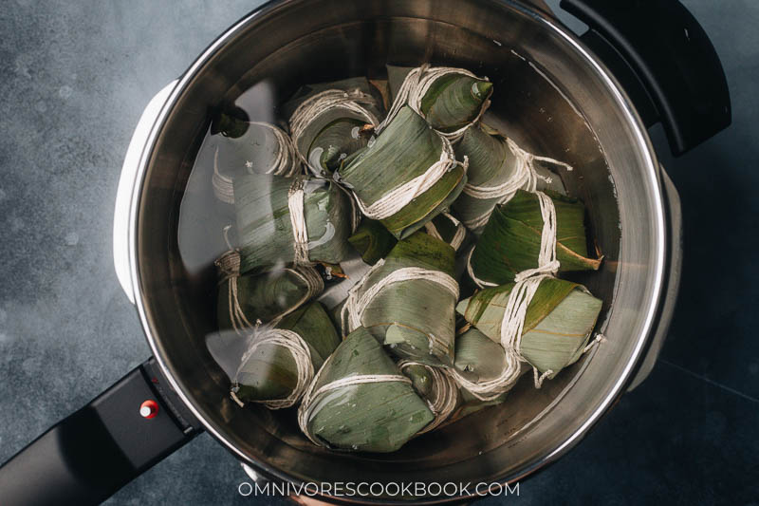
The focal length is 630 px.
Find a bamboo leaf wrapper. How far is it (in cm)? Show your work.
Pixel: (544, 321)
Opposite edges: (456, 308), (591, 328)
Size in pixels = √((591 − 456)² + (328 − 308)²) = 136 px
Actual size ≈ 7.0 cm
Distance from the camera = focal length × actual size ÷ size in pixels = 630 × 7.0 ÷ 136 = 32.4 cm
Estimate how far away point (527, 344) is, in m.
0.322
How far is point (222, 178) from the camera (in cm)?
35.0
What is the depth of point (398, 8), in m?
0.343
